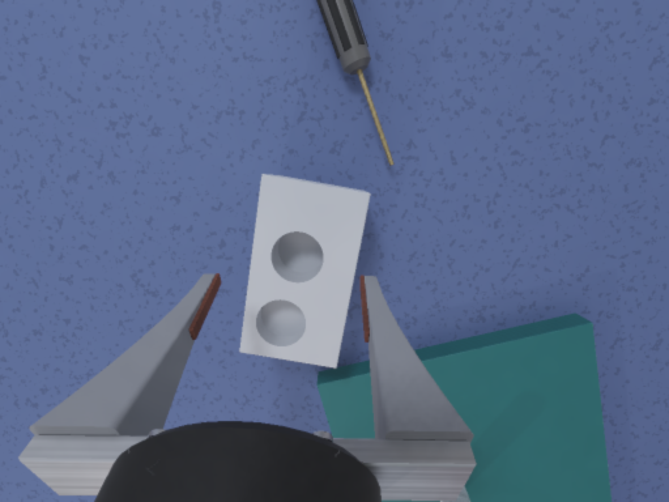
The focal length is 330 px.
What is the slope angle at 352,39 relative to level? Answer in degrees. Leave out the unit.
6
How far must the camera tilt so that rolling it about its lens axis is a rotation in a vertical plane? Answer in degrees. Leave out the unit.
78
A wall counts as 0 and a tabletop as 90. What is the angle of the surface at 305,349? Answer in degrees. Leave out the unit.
90
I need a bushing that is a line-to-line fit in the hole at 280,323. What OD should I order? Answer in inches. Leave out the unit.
1.1
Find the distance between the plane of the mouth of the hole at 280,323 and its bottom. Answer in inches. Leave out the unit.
0.5
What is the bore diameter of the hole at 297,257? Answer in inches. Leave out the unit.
1.1
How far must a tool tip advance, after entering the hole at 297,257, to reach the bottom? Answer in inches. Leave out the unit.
0.8
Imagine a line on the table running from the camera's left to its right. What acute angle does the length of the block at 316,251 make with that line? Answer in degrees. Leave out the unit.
80
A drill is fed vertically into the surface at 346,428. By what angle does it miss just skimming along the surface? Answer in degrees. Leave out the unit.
90
